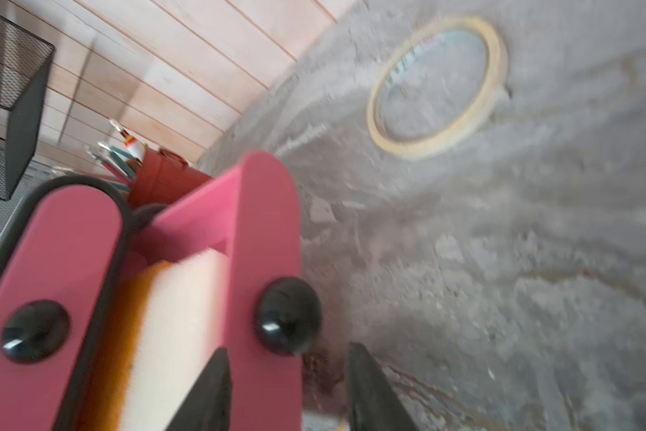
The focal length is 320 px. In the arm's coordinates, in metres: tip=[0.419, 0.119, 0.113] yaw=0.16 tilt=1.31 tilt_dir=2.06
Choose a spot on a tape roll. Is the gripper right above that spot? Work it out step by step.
Tape roll: at (422, 147)
Going straight down, the gripper lands at: (455, 398)
Gap right in the image ≈ 0.026 m (measured parallel to the ground, though from here the point appears left of the landing spot)
Gap up in the image ≈ 0.117 m
Image right, in the arm's axes = (cos(yaw), sin(yaw)) = (cos(0.16), sin(0.16)) = (0.987, 0.159)
Image up, in the arm's axes = (-sin(yaw), cos(yaw)) = (-0.159, 0.987)
Move = gap right × image right + gap up × image up = 0.026 × (0.987, 0.159) + 0.117 × (-0.159, 0.987) = (0.007, 0.120) m
New position = tip + move = (0.419, 0.119) + (0.007, 0.120) = (0.426, 0.239) m
Length of the move = √(0.007² + 0.120²) = 0.120 m
Lined up (within 0.02 m)? 0.120 ≥ 0.02, so no
